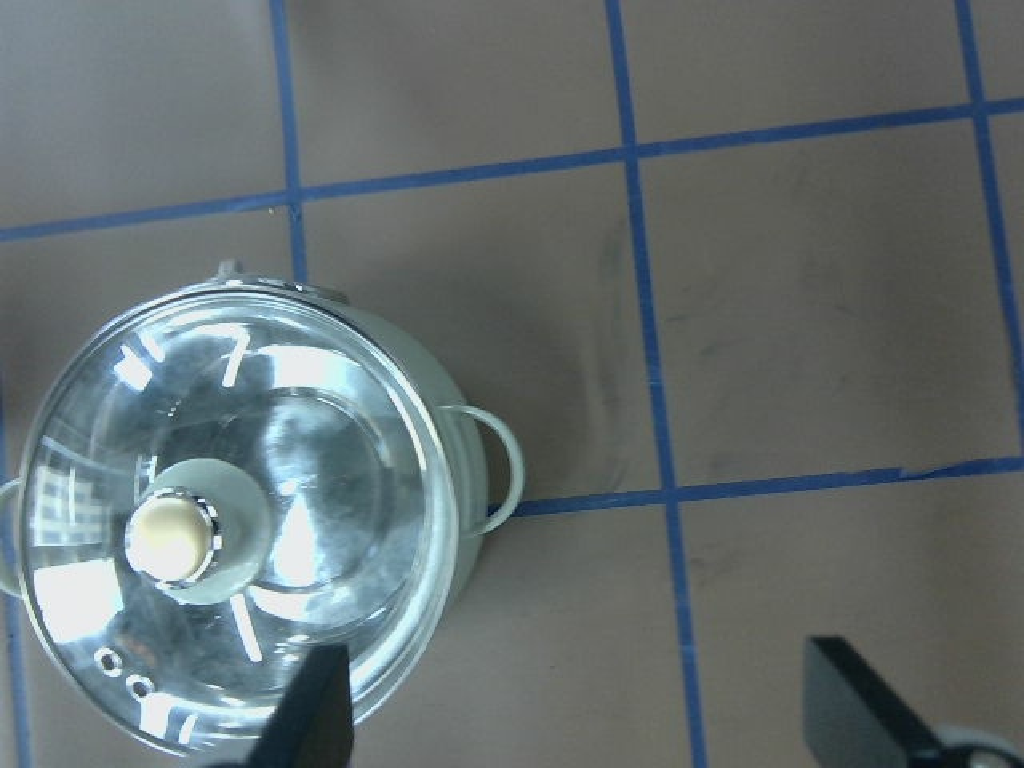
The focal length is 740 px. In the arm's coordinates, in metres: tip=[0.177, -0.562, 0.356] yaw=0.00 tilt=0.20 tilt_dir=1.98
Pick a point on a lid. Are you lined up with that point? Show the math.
Lid: pixel (240, 504)
Where the gripper would land: (577, 514)
Offset right in the image ≈ -0.157 m
Offset up in the image ≈ 0.020 m
Image right, in the arm's axes = (cos(yaw), sin(yaw)) = (cos(0.00), sin(0.00)) = (1.000, 0.000)
Image up, in the arm's axes = (-sin(yaw), cos(yaw)) = (0.000, 1.000)
Move = offset right × image right + offset up × image up = -0.157 × (1.000, 0.000) + 0.020 × (0.000, 1.000) = (-0.157, 0.020) m
New position = tip + move = (0.177, -0.562) + (-0.157, 0.020) = (0.020, -0.542) m
Length of the move = √((-0.157)² + 0.020²) = 0.158 m
Lined up (within 0.02 m)? 0.158 ≥ 0.02, so no
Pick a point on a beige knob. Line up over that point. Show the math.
Beige knob: pixel (168, 536)
Where the gripper would land: (577, 514)
Offset right in the image ≈ -0.174 m
Offset up in the image ≈ 0.009 m (as if seen from straight overhead; perspective puts the point's pixel below the landing spot)
Image right, in the arm's axes = (cos(yaw), sin(yaw)) = (cos(0.00), sin(0.00)) = (1.000, 0.000)
Image up, in the arm's axes = (-sin(yaw), cos(yaw)) = (0.000, 1.000)
Move = offset right × image right + offset up × image up = -0.174 × (1.000, 0.000) + 0.009 × (0.000, 1.000) = (-0.174, 0.009) m
New position = tip + move = (0.177, -0.562) + (-0.174, 0.009) = (0.003, -0.553) m
Length of the move = √((-0.174)² + 0.009²) = 0.174 m
Lined up before the move (within 0.02 m)? 0.174 ≥ 0.02, so no
